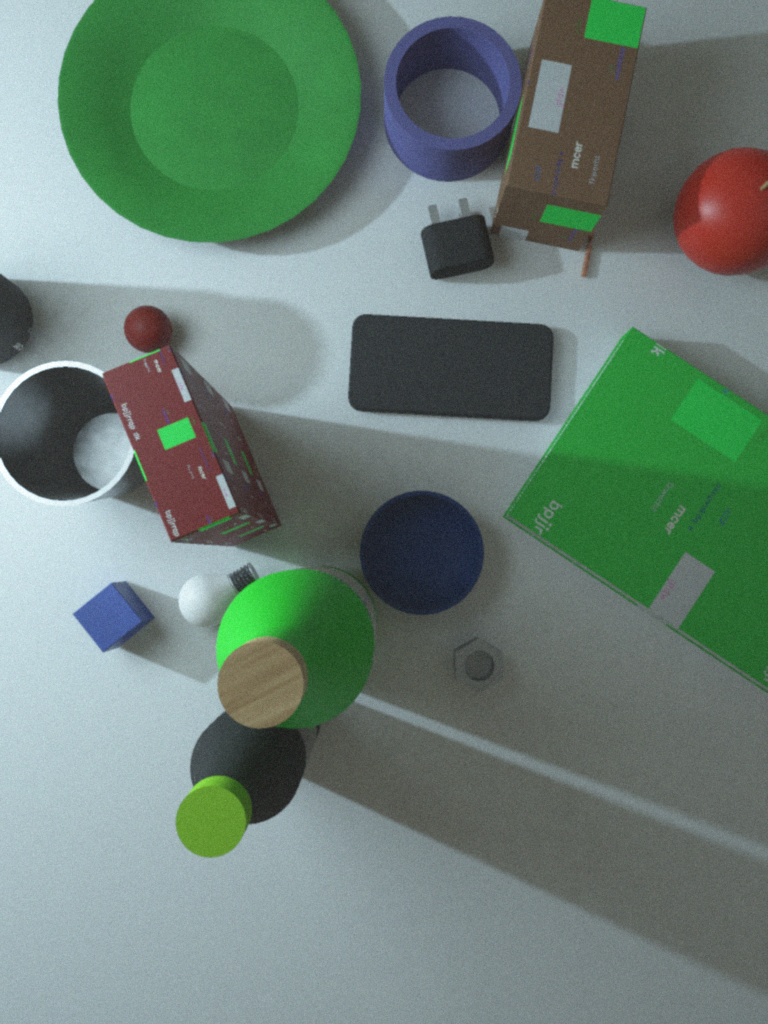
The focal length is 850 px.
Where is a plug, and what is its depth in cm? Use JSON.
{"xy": [456, 243], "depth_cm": 58.5}
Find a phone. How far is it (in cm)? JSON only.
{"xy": [451, 367], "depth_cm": 59.7}
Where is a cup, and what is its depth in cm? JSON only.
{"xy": [65, 437], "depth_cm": 58.4}
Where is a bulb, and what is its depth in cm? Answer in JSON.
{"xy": [213, 595], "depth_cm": 56.3}
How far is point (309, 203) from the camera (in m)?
0.59
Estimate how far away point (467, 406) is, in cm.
59.5
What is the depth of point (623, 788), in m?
0.59
